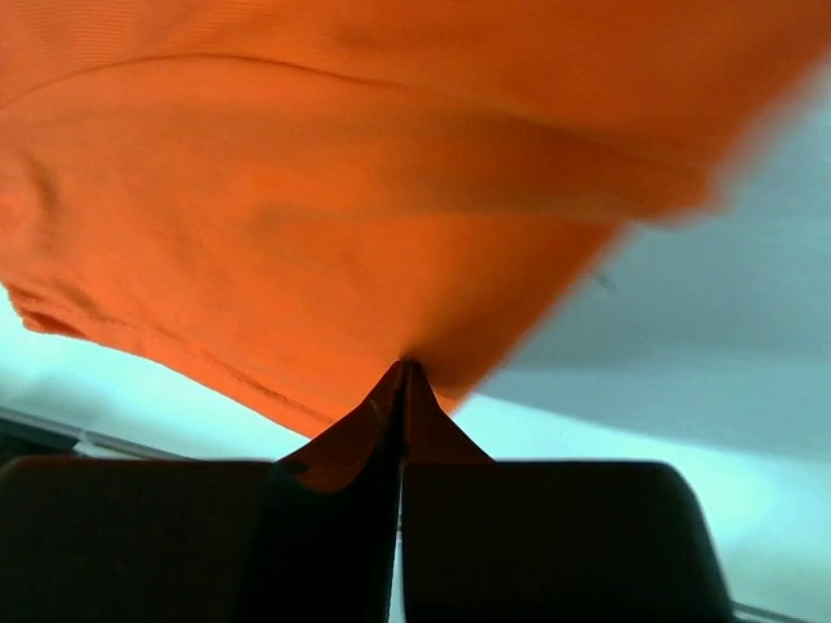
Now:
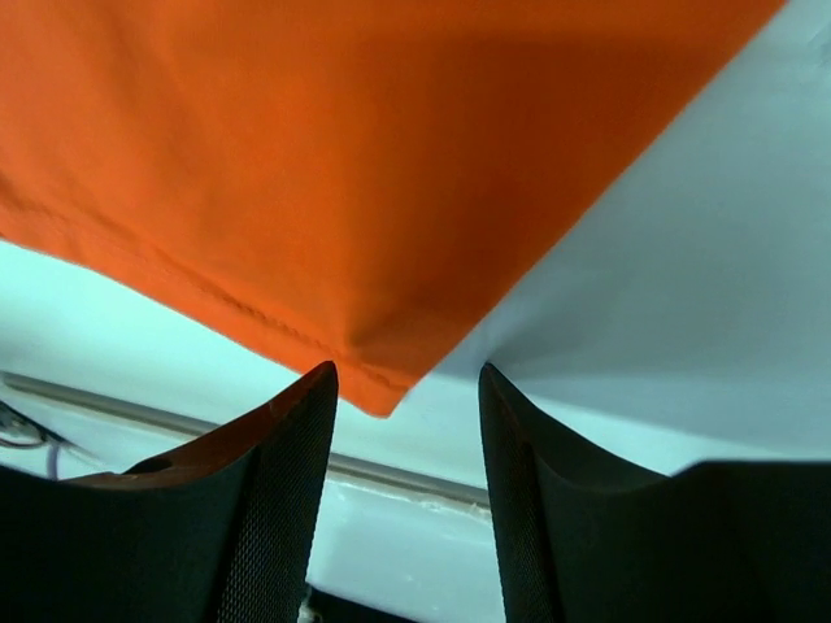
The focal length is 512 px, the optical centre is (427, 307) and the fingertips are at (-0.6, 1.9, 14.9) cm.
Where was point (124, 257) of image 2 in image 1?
[177, 354]
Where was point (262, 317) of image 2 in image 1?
[284, 398]
